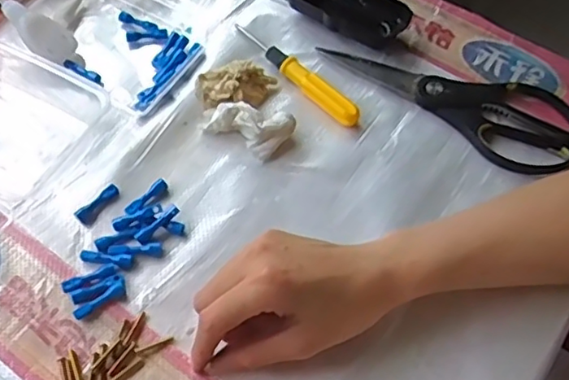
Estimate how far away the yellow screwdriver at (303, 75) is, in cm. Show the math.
Edges: (235, 25), (358, 124)
Real size parallel to the image plane ≈ 13.2 cm
Size in pixels = √((358 − 235)² + (124 − 25)²) = 158 px
Focal length ≈ 600 px
Distance = focal length × real size / size in pixels = 600 × 13.2 / 158 = 50.1 cm
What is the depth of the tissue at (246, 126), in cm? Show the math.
Edges: (216, 107), (287, 142)
Real size parallel to the image plane ≈ 6.3 cm
Size in pixels = √((287 − 216)² + (142 − 107)²) = 79 px
Distance = focal length × real size / size in pixels = 600 × 6.3 / 79 = 47.8 cm
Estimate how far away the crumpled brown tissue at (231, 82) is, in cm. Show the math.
Edges: (195, 85), (277, 84)
Real size parallel to the image plane ≈ 6.7 cm
Size in pixels = √((277 − 195)² + (85 − 84)²) = 82 px
Distance = focal length × real size / size in pixels = 600 × 6.7 / 82 = 49.0 cm
